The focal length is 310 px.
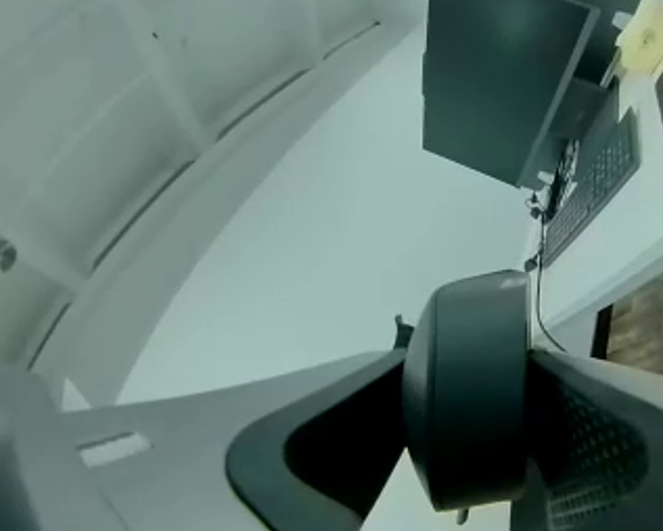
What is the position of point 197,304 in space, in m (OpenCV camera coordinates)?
(-0.777, 0.231, 1.968)

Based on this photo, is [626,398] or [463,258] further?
[463,258]

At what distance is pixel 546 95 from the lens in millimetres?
436

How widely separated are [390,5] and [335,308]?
3284 mm

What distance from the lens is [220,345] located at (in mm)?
1844

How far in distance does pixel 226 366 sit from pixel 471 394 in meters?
1.875

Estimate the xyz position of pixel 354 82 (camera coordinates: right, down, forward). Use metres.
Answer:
(0.110, -1.619, 2.606)

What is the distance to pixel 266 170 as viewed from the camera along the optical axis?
7.532ft

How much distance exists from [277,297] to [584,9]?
1843mm

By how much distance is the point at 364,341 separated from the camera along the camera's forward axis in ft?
5.621

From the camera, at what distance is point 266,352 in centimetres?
178.7

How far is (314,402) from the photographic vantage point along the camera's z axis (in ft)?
0.269

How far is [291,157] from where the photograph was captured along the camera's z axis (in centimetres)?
231.2

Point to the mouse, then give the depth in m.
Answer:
(469,364), 0.084 m

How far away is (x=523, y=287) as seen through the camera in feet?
0.286

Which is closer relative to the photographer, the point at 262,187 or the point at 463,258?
the point at 463,258

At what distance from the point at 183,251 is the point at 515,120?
6.846 feet

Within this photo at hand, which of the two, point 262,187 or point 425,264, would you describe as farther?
point 262,187
